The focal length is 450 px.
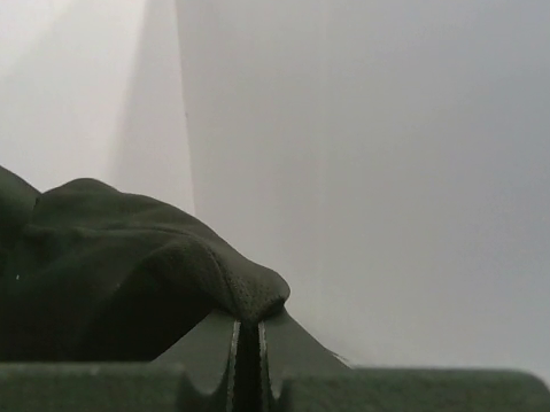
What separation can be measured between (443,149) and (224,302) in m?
0.718

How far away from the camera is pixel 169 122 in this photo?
3.550 ft

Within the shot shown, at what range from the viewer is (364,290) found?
3.073 ft

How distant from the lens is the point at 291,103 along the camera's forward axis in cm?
93.4

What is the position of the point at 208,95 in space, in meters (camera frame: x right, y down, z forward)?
(-0.158, -0.258, 1.070)

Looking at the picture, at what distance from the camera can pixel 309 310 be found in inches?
41.63

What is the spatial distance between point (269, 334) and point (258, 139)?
936 millimetres

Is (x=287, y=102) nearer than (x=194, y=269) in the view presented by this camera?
No

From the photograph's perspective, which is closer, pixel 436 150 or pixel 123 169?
pixel 436 150

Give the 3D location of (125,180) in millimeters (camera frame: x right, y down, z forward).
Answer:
(-338, -57, 1010)

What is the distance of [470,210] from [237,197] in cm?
54.2

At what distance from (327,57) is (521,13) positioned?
0.321 m

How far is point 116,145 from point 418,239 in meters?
0.653

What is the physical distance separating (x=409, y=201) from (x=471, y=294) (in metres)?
0.193

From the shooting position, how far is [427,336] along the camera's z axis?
86.6cm

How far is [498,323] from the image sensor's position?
0.771 meters

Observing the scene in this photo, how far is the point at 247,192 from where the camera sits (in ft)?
3.532

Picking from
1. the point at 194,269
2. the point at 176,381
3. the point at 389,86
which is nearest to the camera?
the point at 176,381

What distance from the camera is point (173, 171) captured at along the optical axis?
3.671 ft

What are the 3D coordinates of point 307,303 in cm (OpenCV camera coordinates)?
(7.5, 23.0, 105.7)

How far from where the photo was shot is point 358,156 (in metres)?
0.866

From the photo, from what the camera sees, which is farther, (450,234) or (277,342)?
(450,234)

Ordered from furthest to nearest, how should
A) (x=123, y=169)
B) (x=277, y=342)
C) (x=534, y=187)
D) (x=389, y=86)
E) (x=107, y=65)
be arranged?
(x=123, y=169)
(x=107, y=65)
(x=389, y=86)
(x=534, y=187)
(x=277, y=342)
